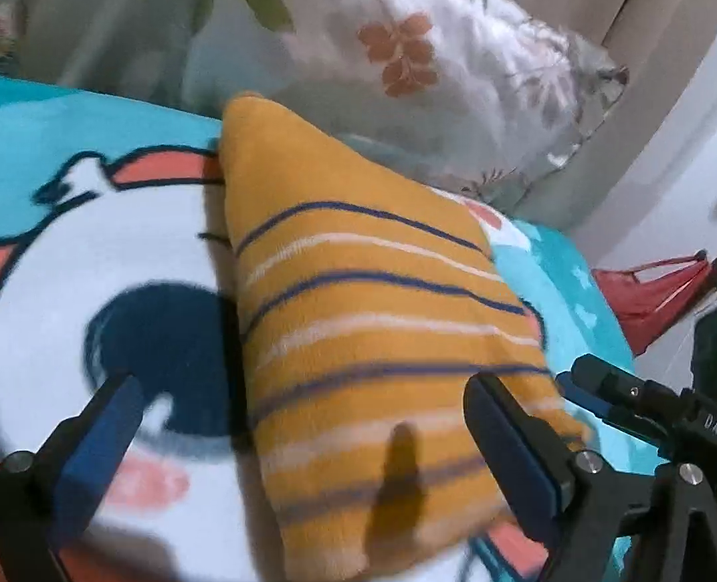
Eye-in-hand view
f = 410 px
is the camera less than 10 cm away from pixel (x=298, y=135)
No
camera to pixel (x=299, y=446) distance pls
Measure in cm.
15.0 cm
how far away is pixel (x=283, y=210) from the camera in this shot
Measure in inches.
8.0 in
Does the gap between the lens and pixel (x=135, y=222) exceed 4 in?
Yes
